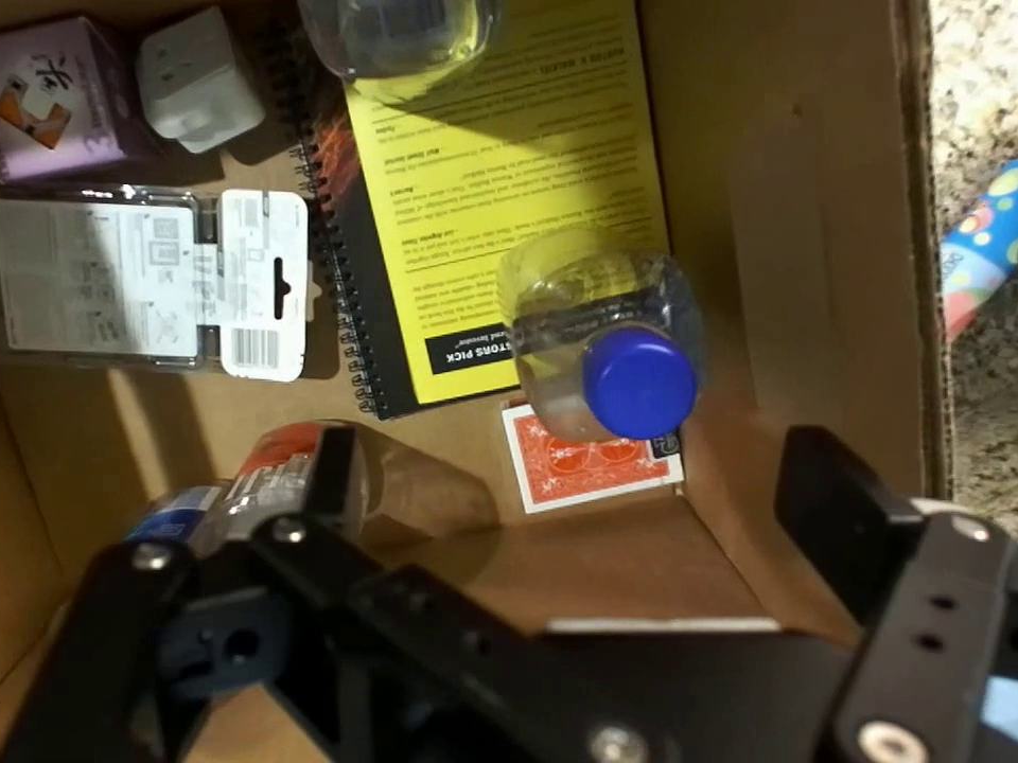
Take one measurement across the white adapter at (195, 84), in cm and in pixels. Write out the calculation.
True span: about 5.0 cm
Edge pixels: (143, 108), (242, 64)
Apparent span = sqrt((242 - 143)^2 + (108 - 64)^2) = 108 px
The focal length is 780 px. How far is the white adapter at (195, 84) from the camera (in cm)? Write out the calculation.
Depth = focal length * true span / apparent span = 780 * 5.0 / 108 = 36.1 cm
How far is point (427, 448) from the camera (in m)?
0.455
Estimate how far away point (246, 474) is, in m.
0.373
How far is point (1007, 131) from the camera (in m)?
0.411
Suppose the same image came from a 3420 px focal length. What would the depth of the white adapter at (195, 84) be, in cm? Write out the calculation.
Depth = focal length * true span / apparent span = 3420 * 5.0 / 108 = 158.3 cm
